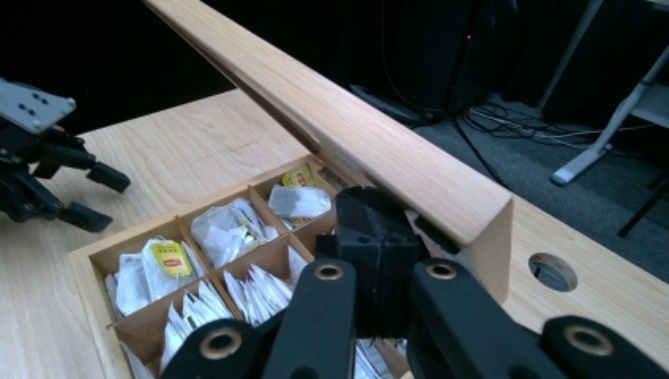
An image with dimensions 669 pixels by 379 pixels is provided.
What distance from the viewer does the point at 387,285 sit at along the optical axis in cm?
7.9

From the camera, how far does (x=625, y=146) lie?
1.767 m

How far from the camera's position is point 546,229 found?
0.412 metres

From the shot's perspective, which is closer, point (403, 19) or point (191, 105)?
point (191, 105)

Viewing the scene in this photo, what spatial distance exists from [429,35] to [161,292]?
1.623 metres

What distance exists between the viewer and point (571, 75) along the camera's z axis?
1.768 m

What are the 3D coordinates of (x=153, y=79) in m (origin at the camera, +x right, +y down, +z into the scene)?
(-0.519, -0.321, 0.985)

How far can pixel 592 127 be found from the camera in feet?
6.174

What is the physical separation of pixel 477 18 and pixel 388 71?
0.472 meters

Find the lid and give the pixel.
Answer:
[355,119]

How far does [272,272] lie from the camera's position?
11.15 inches

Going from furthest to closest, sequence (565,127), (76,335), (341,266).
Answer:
(565,127), (76,335), (341,266)

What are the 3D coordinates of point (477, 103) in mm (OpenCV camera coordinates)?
(846, -512, 2004)

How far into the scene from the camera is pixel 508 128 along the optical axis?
1.844 metres

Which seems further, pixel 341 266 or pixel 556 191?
pixel 556 191

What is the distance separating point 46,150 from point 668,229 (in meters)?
1.935

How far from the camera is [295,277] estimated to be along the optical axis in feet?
0.912

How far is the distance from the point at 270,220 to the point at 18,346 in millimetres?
225
